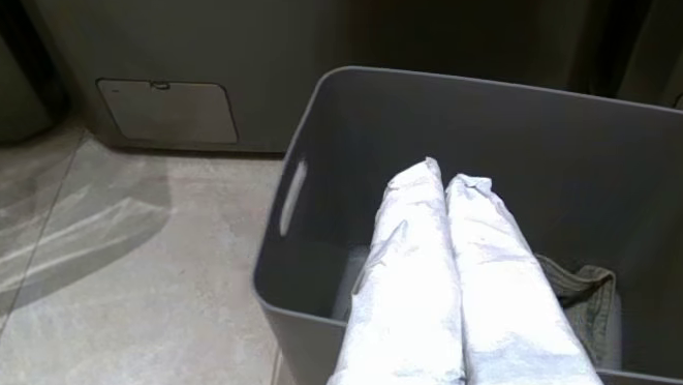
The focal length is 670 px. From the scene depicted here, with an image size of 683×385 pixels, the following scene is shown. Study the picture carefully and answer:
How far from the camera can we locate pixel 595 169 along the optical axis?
0.646 m

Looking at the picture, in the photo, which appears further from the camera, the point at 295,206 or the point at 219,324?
the point at 219,324

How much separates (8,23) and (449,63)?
542 millimetres

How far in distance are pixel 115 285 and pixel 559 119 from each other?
55.8 cm

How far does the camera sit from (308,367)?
55.2 centimetres

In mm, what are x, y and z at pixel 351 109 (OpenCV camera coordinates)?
(11, -80, 650)

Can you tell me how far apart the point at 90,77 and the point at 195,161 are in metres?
0.179

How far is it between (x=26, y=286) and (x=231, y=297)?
256mm

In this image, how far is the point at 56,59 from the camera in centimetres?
83.6

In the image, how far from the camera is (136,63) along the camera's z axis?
2.668ft

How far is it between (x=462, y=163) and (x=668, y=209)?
20.7 centimetres

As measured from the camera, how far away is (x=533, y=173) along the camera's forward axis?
0.673 meters

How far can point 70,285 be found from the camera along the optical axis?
2.750 ft

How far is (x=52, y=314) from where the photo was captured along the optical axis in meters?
0.816

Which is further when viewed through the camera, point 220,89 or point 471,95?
point 220,89

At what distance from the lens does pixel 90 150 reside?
0.968 m

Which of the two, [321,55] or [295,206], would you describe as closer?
[295,206]

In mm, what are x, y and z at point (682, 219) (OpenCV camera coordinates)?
(323, 25, 613)

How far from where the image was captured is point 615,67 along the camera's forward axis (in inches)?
32.63

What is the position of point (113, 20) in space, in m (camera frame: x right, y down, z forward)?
(-0.250, -0.189, 0.763)

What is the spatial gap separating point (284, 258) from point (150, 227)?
382 mm
